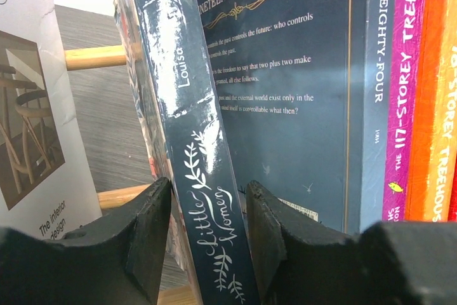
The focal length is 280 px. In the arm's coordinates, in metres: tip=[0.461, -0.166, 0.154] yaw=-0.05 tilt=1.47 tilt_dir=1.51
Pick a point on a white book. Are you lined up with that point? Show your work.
White book: at (18, 185)
Where the gripper would land if lowered vertically: (207, 187)
Error right in the picture ≈ -0.083 m
Error up in the picture ≈ -0.014 m
Picture right, in the arm's axes = (cos(yaw), sin(yaw)) = (cos(-0.05), sin(-0.05)) = (0.999, -0.050)
Picture up, in the arm's axes = (-sin(yaw), cos(yaw)) = (0.050, 0.999)
Move = error right × picture right + error up × picture up = -0.083 × (0.999, -0.050) + (-0.014) × (0.050, 0.999) = (-0.084, -0.010) m
Goal = tip + move = (0.461, -0.166) + (-0.084, -0.010) = (0.377, -0.176) m
Distance to move = √((-0.084)² + (-0.010)²) = 0.085 m
Lined up (within 0.02 m)? 0.085 ≥ 0.02, so no
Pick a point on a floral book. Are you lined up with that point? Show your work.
Floral book: at (171, 81)
Where the gripper would land if lowered vertically: (207, 187)
Error right in the picture ≈ -0.019 m
Error up in the picture ≈ 0.012 m
Picture right, in the arm's axes = (cos(yaw), sin(yaw)) = (cos(-0.05), sin(-0.05)) = (0.999, -0.050)
Picture up, in the arm's axes = (-sin(yaw), cos(yaw)) = (0.050, 0.999)
Move = error right × picture right + error up × picture up = -0.019 × (0.999, -0.050) + 0.012 × (0.050, 0.999) = (-0.018, 0.013) m
Goal = tip + move = (0.461, -0.166) + (-0.018, 0.013) = (0.443, -0.153) m
Distance to move = √((-0.018)² + 0.013²) = 0.022 m
Lined up (within 0.02 m)? 0.022 ≥ 0.02, so no
